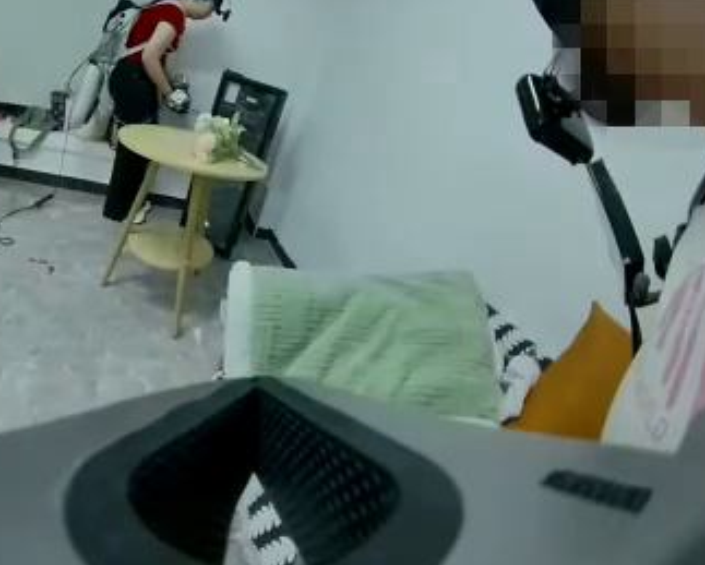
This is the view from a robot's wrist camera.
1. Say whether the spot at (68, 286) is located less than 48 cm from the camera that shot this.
No.
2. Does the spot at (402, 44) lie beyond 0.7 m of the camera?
Yes.
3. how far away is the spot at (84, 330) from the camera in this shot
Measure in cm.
~85.1 cm.
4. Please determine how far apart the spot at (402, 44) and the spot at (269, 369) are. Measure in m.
~1.329 m.
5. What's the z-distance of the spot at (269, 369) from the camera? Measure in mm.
~629 mm.
